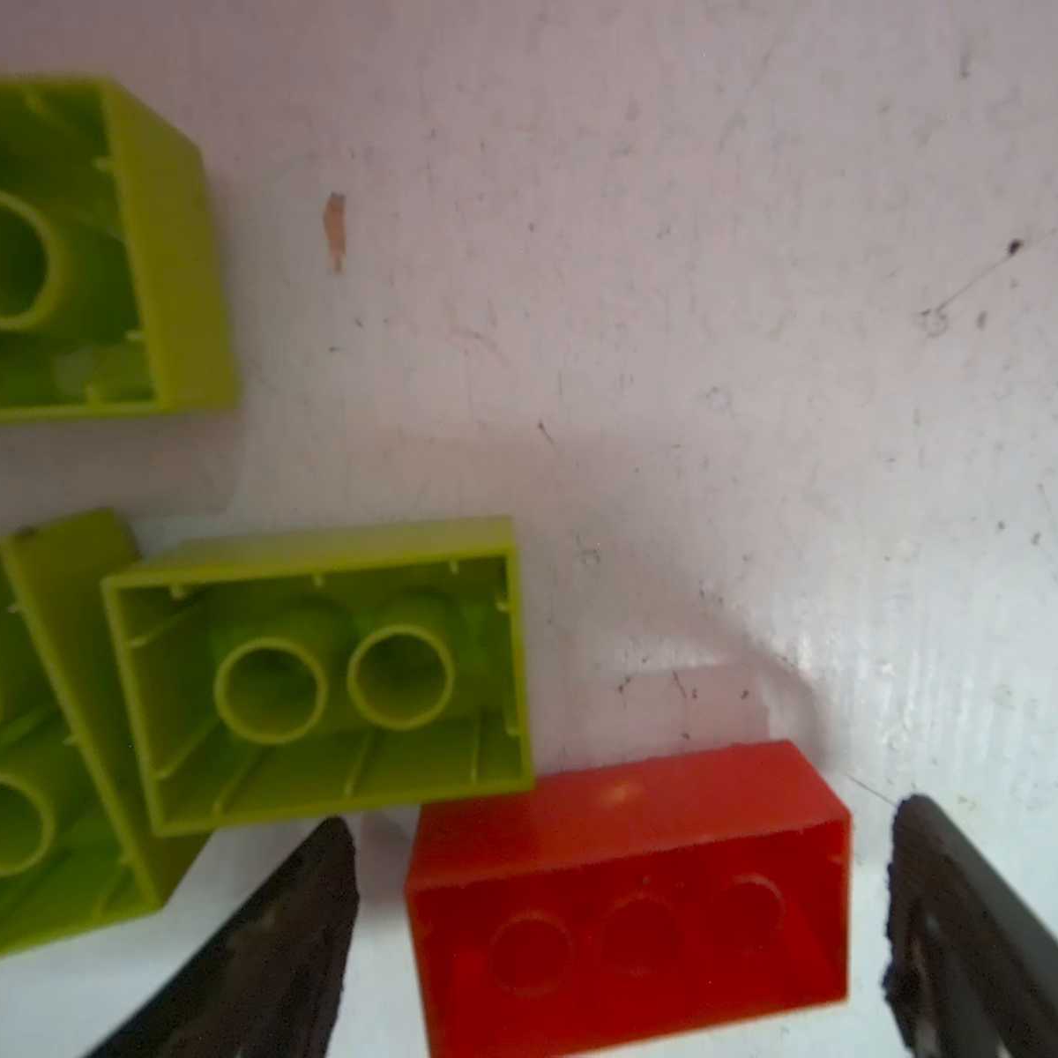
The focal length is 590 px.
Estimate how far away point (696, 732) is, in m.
0.106
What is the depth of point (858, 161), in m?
0.091
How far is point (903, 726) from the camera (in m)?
0.111
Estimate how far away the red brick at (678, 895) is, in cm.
8.5
